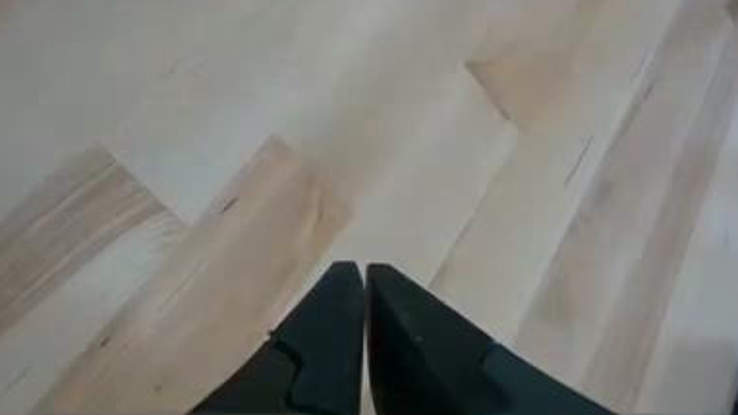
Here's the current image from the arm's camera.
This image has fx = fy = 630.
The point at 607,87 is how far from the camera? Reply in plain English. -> Approximately 0.345 m.
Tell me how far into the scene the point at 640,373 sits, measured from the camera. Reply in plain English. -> Around 0.322 m.
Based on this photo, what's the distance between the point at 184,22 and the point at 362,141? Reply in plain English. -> Approximately 0.082 m.
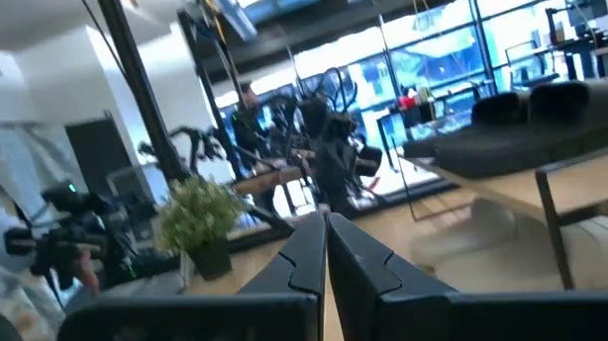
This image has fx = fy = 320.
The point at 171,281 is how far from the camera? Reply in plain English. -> Approximately 0.742 m.
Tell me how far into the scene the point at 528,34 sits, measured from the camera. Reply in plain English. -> Around 3.564 m.
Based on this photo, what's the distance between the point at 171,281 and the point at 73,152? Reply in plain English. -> Approximately 3.381 m.
